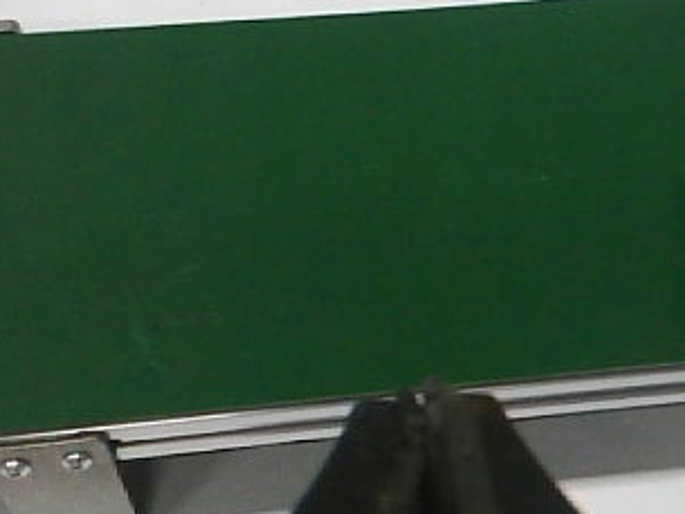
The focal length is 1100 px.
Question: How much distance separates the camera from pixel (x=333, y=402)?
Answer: 11.7 inches

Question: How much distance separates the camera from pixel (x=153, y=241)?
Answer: 12.9 inches

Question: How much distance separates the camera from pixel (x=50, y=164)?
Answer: 13.6 inches

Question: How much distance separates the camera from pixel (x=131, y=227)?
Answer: 13.0 inches

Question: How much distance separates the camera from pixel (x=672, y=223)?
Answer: 12.8 inches

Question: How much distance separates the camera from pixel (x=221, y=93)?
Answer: 14.2 inches

